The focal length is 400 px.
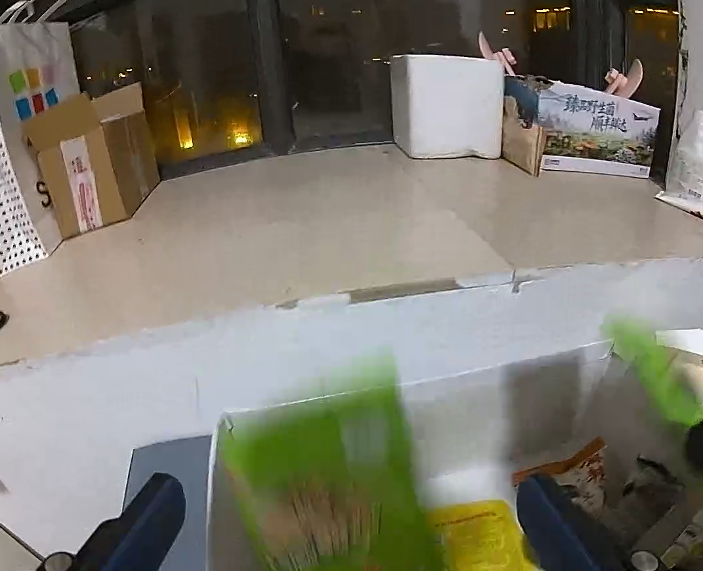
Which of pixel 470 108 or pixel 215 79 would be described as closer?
pixel 470 108

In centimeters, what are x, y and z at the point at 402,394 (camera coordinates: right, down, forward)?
(3.1, 6.6, 23.6)

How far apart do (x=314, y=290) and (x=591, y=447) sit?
0.845 ft

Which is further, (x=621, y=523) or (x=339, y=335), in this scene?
(x=339, y=335)

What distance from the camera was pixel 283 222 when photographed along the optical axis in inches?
17.61

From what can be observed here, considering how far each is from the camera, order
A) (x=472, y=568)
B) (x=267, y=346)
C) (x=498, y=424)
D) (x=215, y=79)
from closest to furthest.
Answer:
(x=472, y=568)
(x=498, y=424)
(x=267, y=346)
(x=215, y=79)

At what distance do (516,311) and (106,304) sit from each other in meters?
0.38

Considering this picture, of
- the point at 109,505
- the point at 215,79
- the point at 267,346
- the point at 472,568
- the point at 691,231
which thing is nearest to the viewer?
the point at 472,568

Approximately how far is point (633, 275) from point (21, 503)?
827 millimetres

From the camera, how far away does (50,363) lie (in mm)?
280

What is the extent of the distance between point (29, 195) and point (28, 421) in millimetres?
341

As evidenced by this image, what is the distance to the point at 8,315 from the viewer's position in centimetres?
35.2

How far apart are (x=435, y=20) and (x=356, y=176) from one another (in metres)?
0.44

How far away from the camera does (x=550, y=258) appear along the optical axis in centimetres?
34.3

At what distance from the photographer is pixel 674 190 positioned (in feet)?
1.81

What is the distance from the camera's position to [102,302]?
13.37 inches

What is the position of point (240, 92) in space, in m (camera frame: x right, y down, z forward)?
(-0.214, -0.390, 0.714)

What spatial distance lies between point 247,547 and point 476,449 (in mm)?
180

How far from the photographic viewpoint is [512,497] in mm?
267

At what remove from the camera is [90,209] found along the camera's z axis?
521 mm

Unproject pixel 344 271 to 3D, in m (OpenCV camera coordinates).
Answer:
(-0.006, -0.012, 0.339)

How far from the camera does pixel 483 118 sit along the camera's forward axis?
61.6 centimetres

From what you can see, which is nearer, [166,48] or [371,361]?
[371,361]
